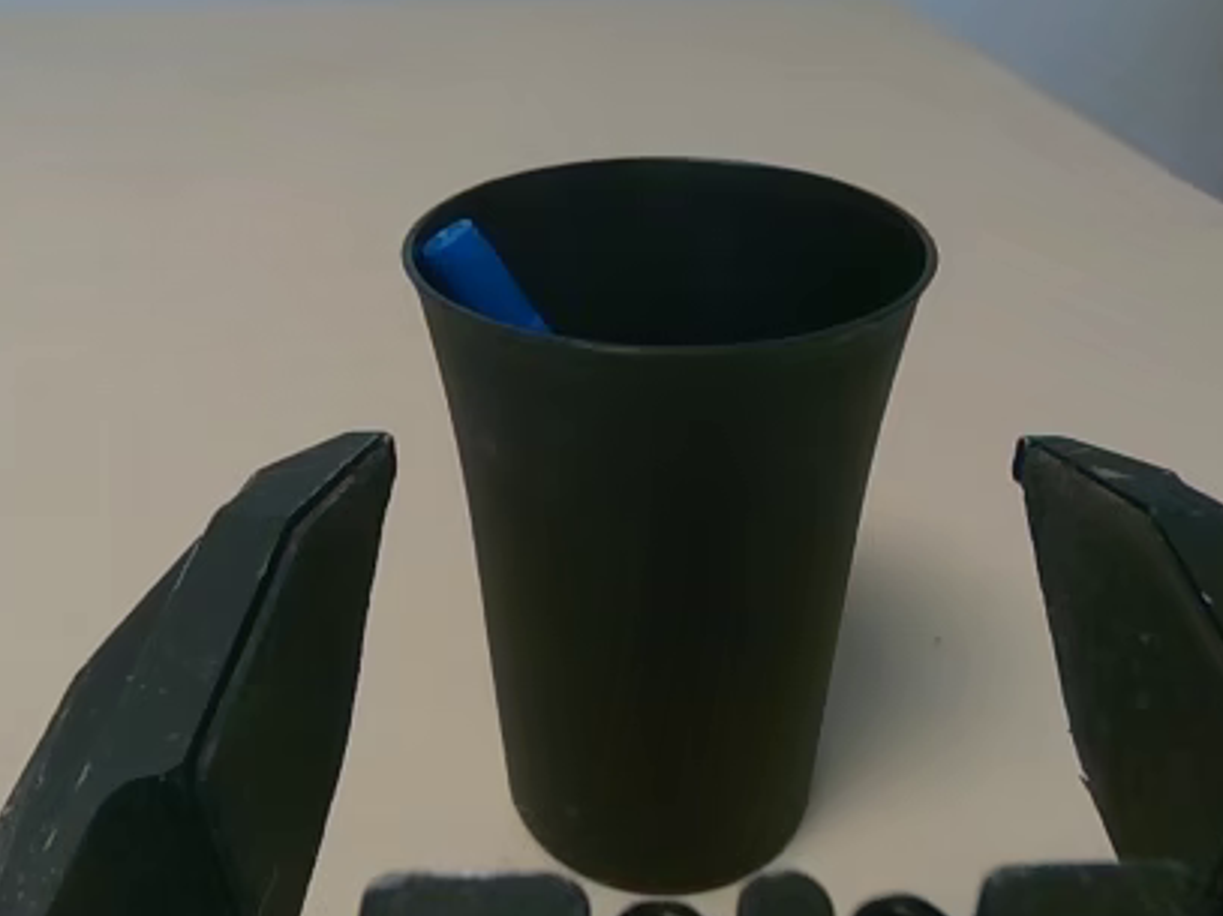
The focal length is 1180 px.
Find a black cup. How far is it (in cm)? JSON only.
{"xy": [668, 506], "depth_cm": 16.8}
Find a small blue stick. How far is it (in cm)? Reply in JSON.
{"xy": [482, 283], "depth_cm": 18.3}
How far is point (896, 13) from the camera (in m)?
0.945
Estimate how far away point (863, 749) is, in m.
0.247
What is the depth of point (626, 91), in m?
0.723
